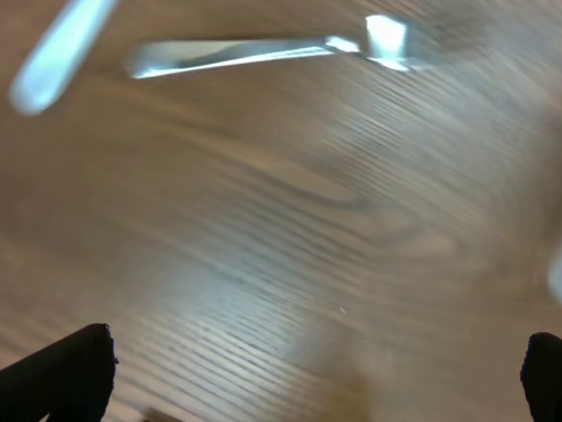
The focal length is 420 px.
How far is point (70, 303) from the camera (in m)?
0.266
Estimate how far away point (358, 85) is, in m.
0.237
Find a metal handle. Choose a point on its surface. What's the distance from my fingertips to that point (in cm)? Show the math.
Where the fingertips would meet: pixel (316, 346), depth ≈ 9.5 cm
Metal handle: pixel (158, 59), depth ≈ 23.3 cm
Forward = object depth - fingertip depth = 23.3 - 9.5 = 13.8 cm
Right of the fingertips ≈ -8.9 cm
Down from the fingertips ≈ -11.0 cm
Straight-line distance = sqrt(forward^2 + right^2 + down^2) = sqrt(13.8^2 + (-8.9)^2 + (-11.0)^2) = 19.8 cm
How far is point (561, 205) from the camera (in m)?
0.253
